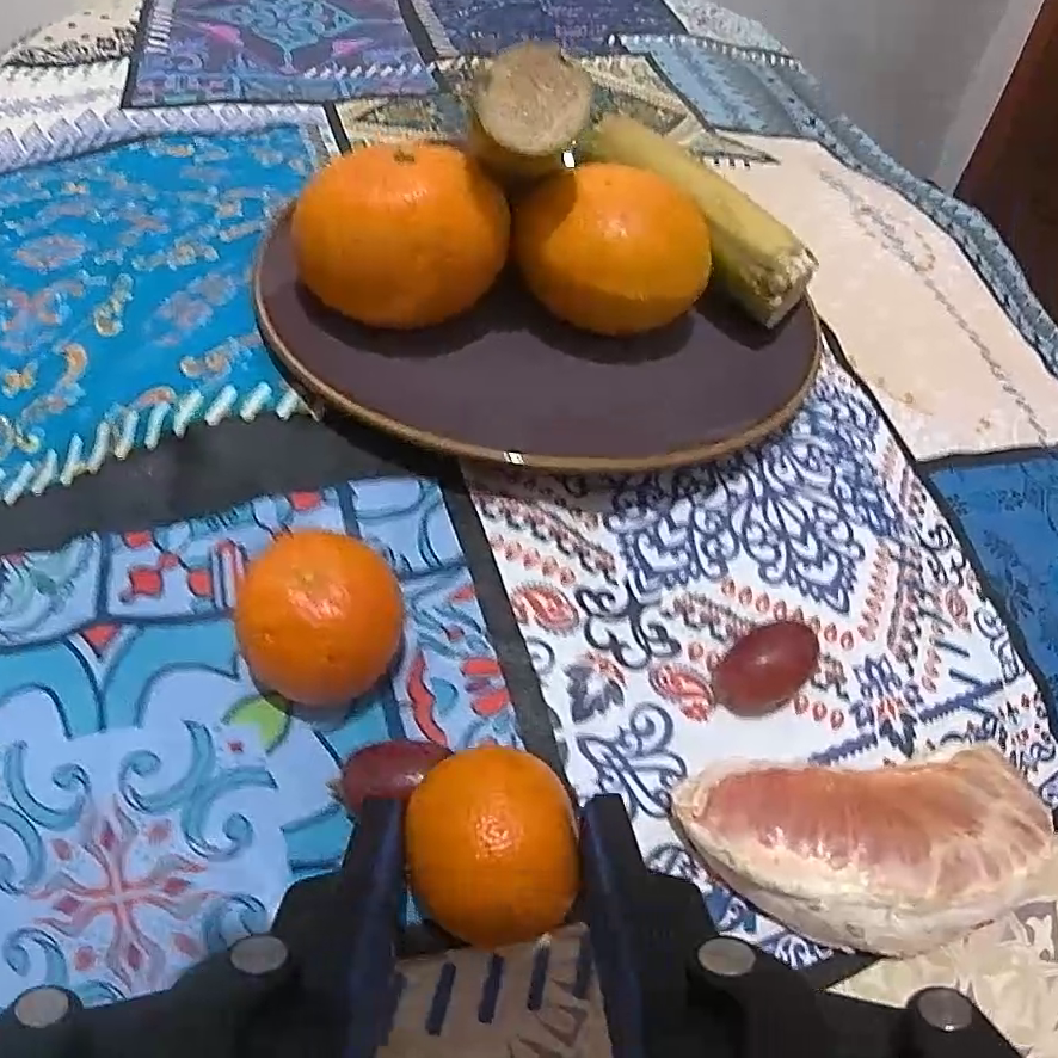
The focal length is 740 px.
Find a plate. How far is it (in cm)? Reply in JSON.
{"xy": [542, 387], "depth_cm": 21.6}
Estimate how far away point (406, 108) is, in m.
0.353
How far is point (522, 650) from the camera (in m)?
0.173
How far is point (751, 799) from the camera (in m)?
0.149
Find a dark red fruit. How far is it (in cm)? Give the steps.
Position in the image: (391, 772)
Edges: (338, 788), (449, 750)
Size in the image = √((449 - 338)² + (788 - 750)²) = 117 px
Physical size ≈ 2.4 cm
Depth = focal length · physical size / size in the image = 740 · 2.4 / 117 = 15.2 cm
